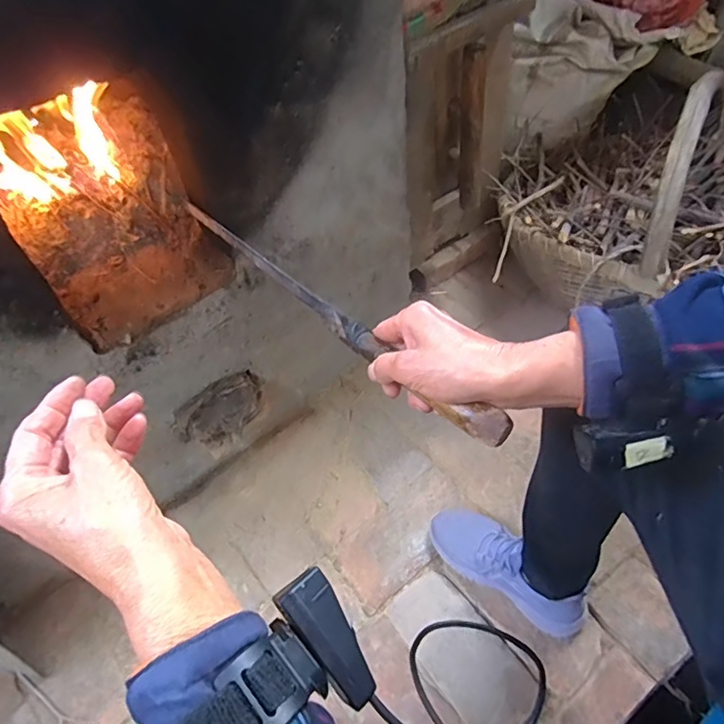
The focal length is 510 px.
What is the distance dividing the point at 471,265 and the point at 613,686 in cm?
81.7

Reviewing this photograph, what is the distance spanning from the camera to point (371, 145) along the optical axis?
2.389ft

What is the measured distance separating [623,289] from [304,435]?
61.4cm

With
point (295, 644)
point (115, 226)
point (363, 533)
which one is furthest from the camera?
point (363, 533)

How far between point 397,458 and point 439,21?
0.68 m

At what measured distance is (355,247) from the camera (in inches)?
32.86

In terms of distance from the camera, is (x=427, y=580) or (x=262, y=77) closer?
(x=262, y=77)

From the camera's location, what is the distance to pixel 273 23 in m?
0.55

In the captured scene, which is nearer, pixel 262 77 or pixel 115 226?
pixel 262 77

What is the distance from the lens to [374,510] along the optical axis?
0.86 meters

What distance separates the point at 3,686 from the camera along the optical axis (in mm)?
732

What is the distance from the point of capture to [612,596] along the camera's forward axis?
75.2 centimetres

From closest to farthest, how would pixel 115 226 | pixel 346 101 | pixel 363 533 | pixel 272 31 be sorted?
pixel 272 31 < pixel 346 101 < pixel 115 226 < pixel 363 533

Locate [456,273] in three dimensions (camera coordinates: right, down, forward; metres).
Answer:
(0.213, -0.199, 1.156)

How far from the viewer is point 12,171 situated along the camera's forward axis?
742 mm

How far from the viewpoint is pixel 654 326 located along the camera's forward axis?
300 millimetres

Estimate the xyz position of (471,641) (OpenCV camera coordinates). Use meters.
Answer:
(0.155, 0.395, 0.725)

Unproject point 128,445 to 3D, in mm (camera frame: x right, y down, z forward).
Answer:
(-149, 53, 327)

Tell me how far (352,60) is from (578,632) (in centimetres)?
82.0

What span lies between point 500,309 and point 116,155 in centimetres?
77.7

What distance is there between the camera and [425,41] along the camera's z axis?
71.4 cm

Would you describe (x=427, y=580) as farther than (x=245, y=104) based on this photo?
Yes

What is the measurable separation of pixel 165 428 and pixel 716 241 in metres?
0.91
